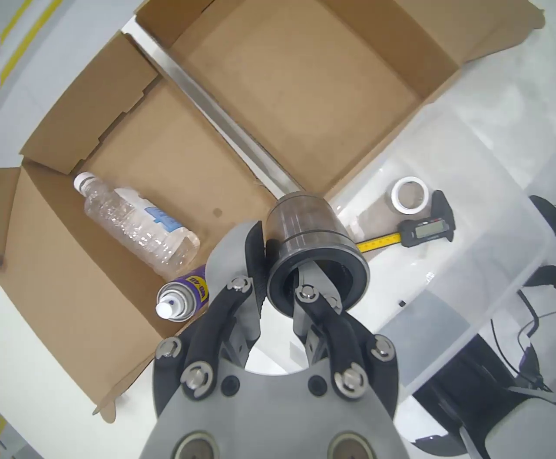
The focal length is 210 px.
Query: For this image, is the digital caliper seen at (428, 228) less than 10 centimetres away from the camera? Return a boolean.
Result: False
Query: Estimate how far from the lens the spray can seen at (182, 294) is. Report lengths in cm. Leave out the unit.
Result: 20.9
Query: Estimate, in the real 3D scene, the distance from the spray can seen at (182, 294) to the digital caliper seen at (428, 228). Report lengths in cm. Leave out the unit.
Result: 31.2
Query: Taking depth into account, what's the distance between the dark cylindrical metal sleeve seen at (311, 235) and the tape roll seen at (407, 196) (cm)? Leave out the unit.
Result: 23.9
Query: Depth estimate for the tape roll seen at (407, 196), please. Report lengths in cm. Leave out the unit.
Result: 27.8
